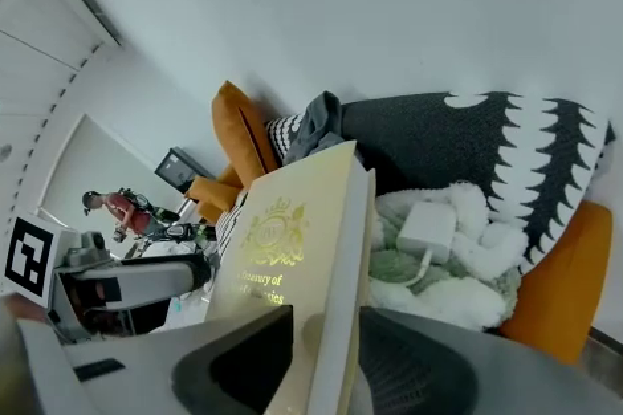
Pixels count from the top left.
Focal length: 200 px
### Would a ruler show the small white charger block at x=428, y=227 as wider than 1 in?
Yes.

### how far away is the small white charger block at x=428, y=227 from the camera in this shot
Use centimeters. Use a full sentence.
From the lens, the small white charger block at x=428, y=227 is about 17.8 cm away.

